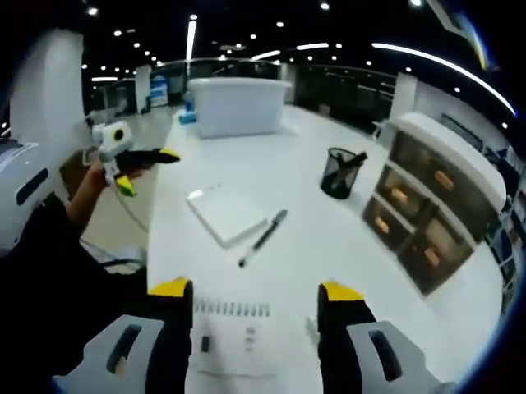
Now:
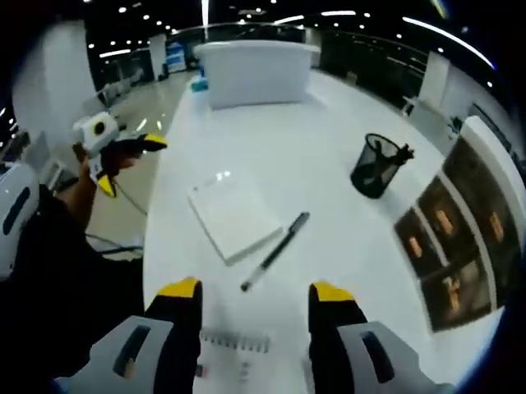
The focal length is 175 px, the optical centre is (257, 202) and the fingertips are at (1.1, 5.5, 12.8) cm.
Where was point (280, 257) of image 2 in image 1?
[268, 240]
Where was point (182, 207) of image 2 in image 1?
[182, 208]
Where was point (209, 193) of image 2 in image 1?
[206, 197]
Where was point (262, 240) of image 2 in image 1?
[252, 227]
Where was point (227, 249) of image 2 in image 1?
[224, 234]
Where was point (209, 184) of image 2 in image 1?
[205, 191]
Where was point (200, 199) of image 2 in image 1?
[198, 199]
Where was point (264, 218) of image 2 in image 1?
[251, 212]
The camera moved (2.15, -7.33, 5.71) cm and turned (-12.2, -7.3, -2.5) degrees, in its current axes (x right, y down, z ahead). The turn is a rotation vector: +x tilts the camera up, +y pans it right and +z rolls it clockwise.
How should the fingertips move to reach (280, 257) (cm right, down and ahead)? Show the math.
Same point in image 1: (268, 240)
Lens distortion: small
Without the rotation = (268, 240) rotated by (12.2, 7.3, 2.5) degrees = (289, 203)
Shift in y = 203 − 257 = -54 px
Pixels from centre = 203 − 202 = 1 px
Depth = (focal length × move down − pixels from centre × move ahead) ÷ shift = (175 × (-7.33) − 1 × 5.71) ÷ (-54) = (-1282.75 − 5.71) ÷ (-54) = -1288.46 ÷ (-54) = 23.9 cm
Right of the camera ≈ 3.2 cm
Down from the camera ≈ 7.9 cm
From the fingertips = (right, down, depth) − fingertips = (3.2, 7.9, 23.9) − (1.1, 5.5, 12.8) = (2.1, 2.4, 11.1) cm
Between the fingers? no
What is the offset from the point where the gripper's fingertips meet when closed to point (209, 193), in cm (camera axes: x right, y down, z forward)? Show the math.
Same point in image 1: (206, 197)
Lens distortion: small
Without the rotation = (206, 197) rotated by (12.2, 7.3, 2.5) degrees = (229, 158)
Shift in y = 158 − 193 = -35 px
Pixels from centre = 158 − 202 = -44 px
Depth = (focal length × move down − pixels from centre × move ahead) ÷ shift = (175 × (-7.33) − (-44) × 5.71) ÷ (-35) = (-1282.75 − (-251.24)) ÷ (-35) = -1031.51 ÷ (-35) = 29.5 cm
Right of the camera ≈ -8.3 cm
Down from the camera ≈ -1.6 cm
From the fingertips = (right, down, depth) − fingertips = (-8.3, -1.6, 29.5) − (1.1, 5.5, 12.8) = (-9.4, -7.1, 16.7) cm
Between the fingers? no
